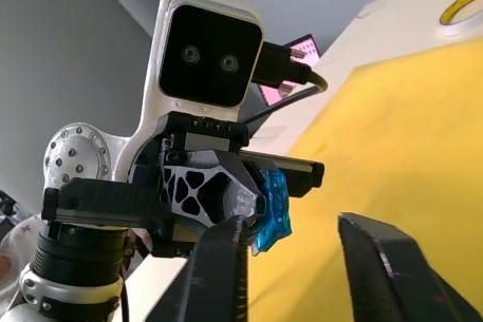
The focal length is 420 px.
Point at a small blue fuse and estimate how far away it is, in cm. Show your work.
Position in the image: (273, 212)
Edges: (270, 248), (284, 172)
Apparent span = sqrt((284 - 270)^2 + (248 - 172)^2) = 77 px
Physical span ≈ 2.0 cm
Depth = focal length * physical span / apparent span = 420 * 2.0 / 77 = 10.9 cm
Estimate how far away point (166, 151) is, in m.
0.172
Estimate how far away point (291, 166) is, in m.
0.207
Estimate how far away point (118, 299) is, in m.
0.285
